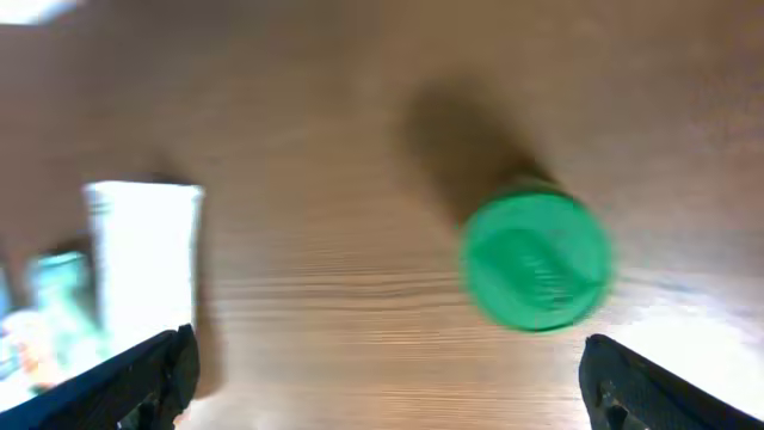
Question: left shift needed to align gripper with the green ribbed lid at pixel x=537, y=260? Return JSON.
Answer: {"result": false}

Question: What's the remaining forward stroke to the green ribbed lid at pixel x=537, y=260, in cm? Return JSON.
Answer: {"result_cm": 7.2}

